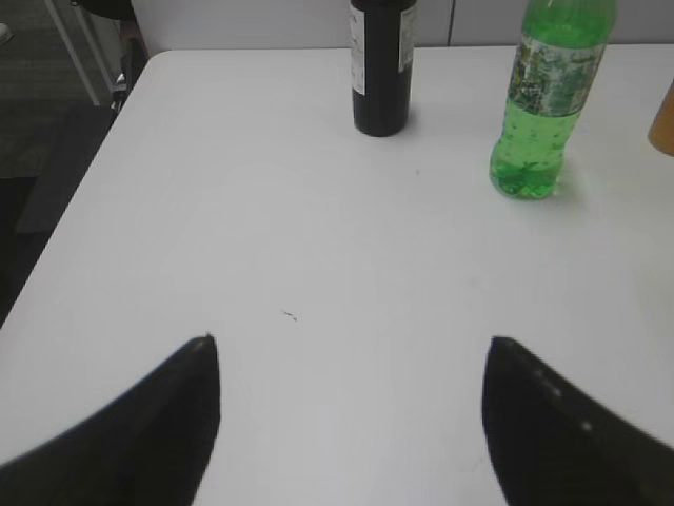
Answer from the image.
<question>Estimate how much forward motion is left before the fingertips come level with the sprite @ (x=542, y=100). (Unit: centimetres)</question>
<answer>~29.0 cm.</answer>
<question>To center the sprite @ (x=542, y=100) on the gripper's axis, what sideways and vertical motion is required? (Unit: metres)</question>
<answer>0.144 m to the right, 0.034 m up.</answer>
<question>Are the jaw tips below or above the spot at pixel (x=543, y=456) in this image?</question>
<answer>Above.</answer>
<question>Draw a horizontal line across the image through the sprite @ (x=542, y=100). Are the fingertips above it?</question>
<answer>No.</answer>
